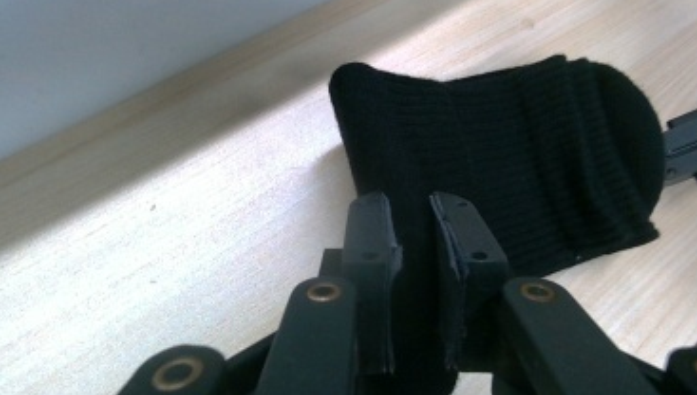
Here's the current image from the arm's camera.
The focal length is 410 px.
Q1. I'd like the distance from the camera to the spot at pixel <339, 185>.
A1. Maybe 15.2 cm.

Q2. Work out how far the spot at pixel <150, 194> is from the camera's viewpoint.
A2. Roughly 14.1 cm.

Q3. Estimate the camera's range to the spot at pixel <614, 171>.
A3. It's 14.2 cm away.

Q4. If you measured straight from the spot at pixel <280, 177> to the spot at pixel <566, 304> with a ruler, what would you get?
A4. Approximately 10.6 cm.

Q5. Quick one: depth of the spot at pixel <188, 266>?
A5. It's about 13.8 cm away.

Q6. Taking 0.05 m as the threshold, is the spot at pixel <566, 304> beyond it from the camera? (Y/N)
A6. Y

